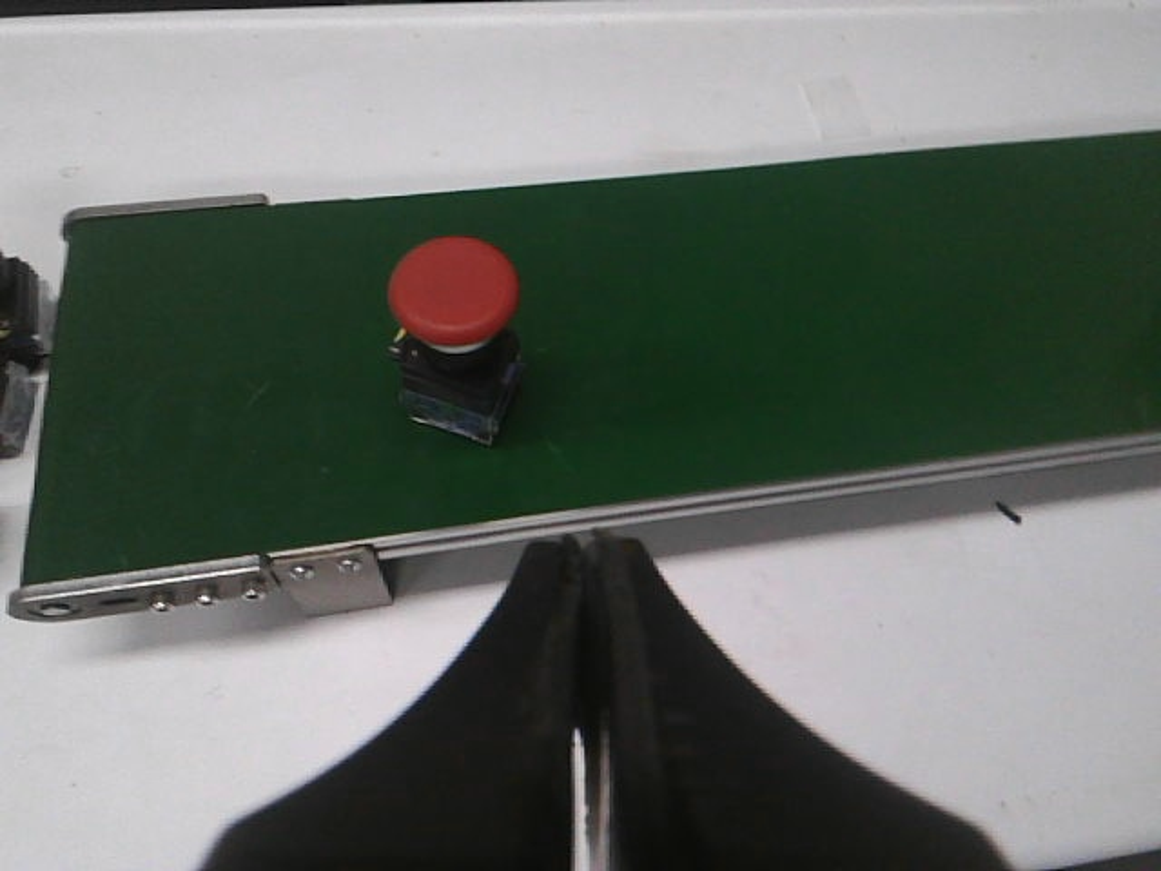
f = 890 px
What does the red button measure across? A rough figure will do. Around 37 millimeters.
